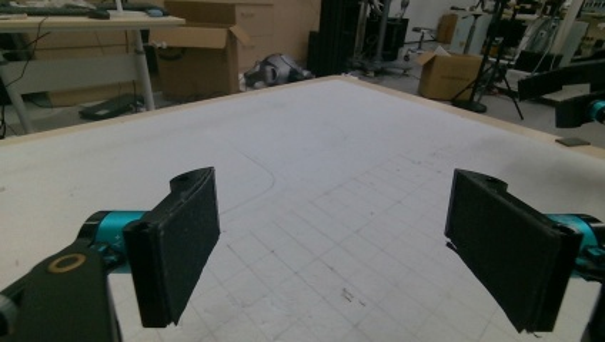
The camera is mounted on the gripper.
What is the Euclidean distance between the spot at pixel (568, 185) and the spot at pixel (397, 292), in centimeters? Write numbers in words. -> twenty-five centimetres
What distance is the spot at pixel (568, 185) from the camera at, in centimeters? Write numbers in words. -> thirty centimetres
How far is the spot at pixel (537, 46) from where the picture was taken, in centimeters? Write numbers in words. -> two hundred eighty-four centimetres
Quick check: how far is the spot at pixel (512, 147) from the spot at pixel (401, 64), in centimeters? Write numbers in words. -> three hundred fifty-nine centimetres
